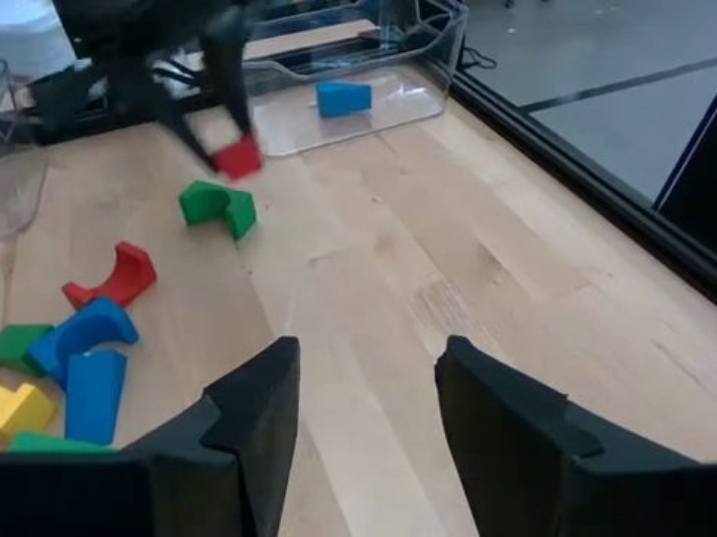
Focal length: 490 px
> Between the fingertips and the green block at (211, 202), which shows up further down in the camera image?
In the camera image, the fingertips appear further down.
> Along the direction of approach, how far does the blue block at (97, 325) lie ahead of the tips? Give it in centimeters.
Approx. 20 centimeters.
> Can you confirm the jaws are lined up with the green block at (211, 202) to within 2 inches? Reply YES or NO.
NO
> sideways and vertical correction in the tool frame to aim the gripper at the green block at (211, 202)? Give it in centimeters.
Move 12 centimeters left and 4 centimeters down.
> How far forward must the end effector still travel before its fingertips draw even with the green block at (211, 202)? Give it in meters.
About 0.33 meters.
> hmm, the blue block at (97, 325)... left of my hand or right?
That's left.
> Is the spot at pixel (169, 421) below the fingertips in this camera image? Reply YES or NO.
YES.
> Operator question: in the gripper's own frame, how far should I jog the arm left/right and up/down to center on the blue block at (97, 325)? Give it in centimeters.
Go 17 centimeters left and 10 centimeters down.
